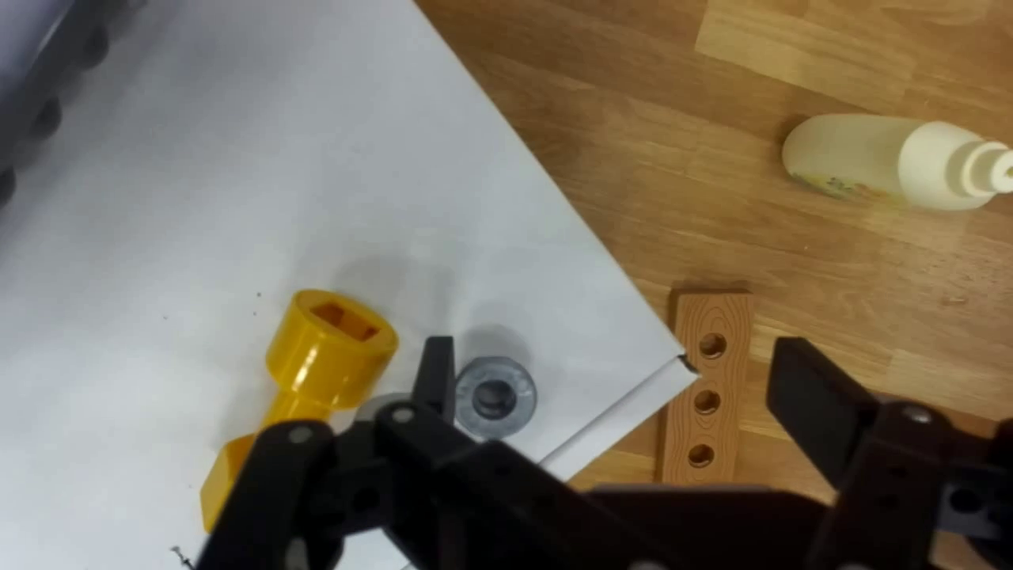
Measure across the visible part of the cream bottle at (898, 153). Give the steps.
Real span ≈ 3.2 cm
Endpoints: (894, 203), (902, 118)
Apparent span = √((902 - 894)² + (203 - 118)²) = 85 px
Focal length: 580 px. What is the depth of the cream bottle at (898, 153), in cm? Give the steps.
Distance = focal length · real span / apparent span = 580 · 3.2 / 85 = 21.8 cm
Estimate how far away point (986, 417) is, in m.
0.328
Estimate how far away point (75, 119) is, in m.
0.146
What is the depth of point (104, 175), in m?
0.150
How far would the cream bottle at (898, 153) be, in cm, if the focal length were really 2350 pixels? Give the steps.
Distance = focal length · real span / apparent span = 2350 · 3.2 / 85 = 88.5 cm
